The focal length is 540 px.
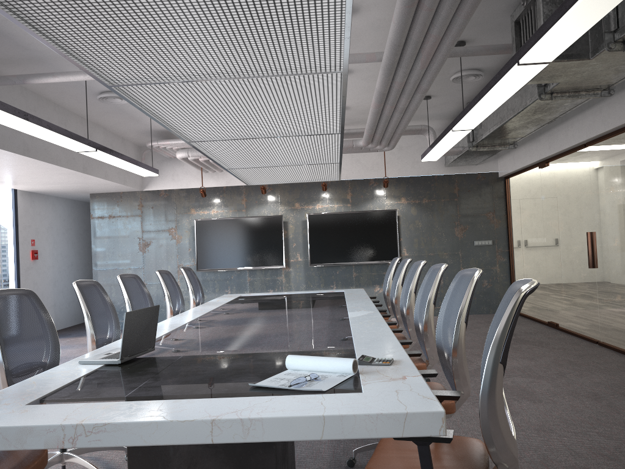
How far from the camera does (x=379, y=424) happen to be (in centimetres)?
186

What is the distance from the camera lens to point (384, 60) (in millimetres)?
4438

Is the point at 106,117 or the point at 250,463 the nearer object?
the point at 250,463

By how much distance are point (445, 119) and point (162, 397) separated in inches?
307

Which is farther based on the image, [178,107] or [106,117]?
[106,117]

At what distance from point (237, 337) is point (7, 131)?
4.02 meters

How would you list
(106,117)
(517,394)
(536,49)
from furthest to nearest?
(106,117) → (517,394) → (536,49)

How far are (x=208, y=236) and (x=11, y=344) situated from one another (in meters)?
6.67

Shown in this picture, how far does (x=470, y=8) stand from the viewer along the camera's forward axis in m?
3.43

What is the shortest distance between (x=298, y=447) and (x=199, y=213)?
22.5 feet

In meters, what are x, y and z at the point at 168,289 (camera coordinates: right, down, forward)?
(-1.58, 0.60, 5.94)

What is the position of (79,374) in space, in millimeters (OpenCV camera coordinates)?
(-1167, 702, 2712)

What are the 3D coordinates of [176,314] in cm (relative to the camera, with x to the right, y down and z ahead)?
(-152, 89, 604)

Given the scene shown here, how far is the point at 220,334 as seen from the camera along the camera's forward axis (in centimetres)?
383

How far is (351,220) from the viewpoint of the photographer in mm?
9705

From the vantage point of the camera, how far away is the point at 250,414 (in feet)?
6.26

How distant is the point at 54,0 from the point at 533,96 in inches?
182

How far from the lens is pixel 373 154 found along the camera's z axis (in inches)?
387

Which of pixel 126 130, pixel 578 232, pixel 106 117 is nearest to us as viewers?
pixel 578 232

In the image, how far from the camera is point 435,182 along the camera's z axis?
32.1 ft

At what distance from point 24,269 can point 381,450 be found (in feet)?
28.8

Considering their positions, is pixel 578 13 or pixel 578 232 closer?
pixel 578 13

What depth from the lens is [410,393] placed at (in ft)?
6.83
